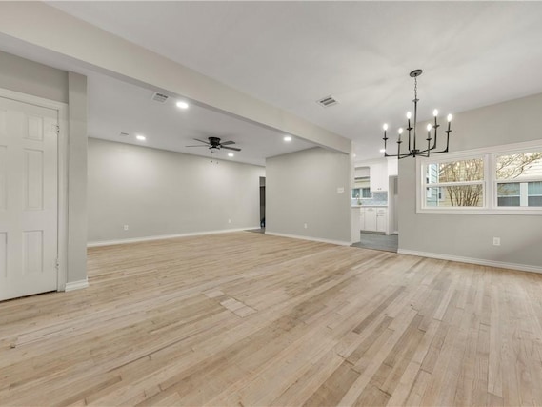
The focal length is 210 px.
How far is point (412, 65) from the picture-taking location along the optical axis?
2.50 m

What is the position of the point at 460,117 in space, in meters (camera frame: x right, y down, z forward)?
(3.55, -1.60, 3.77)

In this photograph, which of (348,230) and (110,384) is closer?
(110,384)

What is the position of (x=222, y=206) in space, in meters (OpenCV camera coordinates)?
(-1.80, 0.11, 8.03)

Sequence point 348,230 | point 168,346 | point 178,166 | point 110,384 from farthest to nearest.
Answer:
point 178,166
point 348,230
point 168,346
point 110,384

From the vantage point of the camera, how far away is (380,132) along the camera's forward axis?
4.79m

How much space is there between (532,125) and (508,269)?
234cm

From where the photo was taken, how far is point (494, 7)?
175 cm

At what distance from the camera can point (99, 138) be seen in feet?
18.4

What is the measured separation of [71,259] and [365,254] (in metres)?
4.69

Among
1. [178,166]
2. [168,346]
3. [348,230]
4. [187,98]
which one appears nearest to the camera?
[168,346]

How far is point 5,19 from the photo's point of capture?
5.87 ft

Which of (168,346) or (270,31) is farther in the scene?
(270,31)

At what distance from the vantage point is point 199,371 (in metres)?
1.36

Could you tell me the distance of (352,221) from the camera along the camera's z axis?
17.8ft

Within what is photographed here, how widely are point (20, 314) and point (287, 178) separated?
19.4ft

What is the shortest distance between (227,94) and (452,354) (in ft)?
12.0

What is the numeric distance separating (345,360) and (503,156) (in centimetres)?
449

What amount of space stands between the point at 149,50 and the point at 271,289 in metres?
3.12

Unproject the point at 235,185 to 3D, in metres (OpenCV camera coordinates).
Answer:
(-1.36, -0.71, 8.38)

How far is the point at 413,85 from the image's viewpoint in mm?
2916

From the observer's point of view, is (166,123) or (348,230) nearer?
(166,123)

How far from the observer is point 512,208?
330cm
